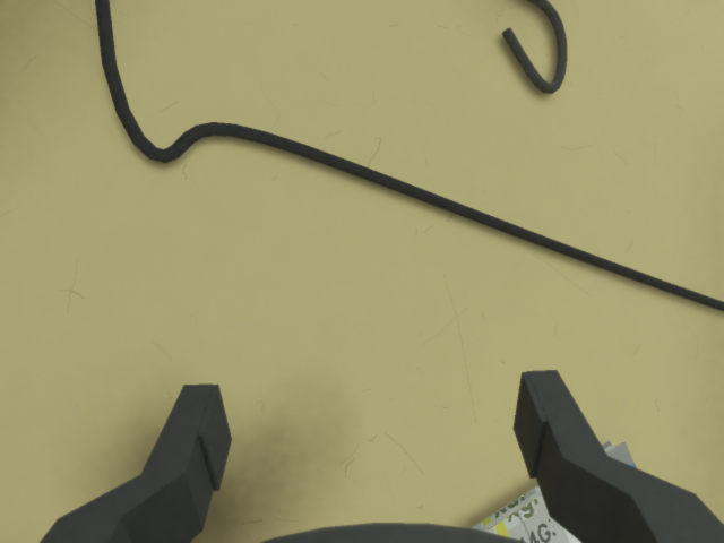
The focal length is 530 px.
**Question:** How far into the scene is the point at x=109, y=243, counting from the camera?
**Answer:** The camera is 22.0 centimeters from the point at x=109, y=243.

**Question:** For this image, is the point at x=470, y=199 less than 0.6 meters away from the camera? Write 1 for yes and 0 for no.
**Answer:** 1

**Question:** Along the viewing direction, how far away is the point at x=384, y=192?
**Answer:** 27.4 centimeters, roughly.

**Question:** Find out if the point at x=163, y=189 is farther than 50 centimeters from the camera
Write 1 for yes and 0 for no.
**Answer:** 0

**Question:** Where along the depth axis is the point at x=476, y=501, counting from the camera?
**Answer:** The camera is 24.9 centimeters from the point at x=476, y=501.

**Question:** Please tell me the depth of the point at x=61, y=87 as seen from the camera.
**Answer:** 22.9 centimeters, roughly.

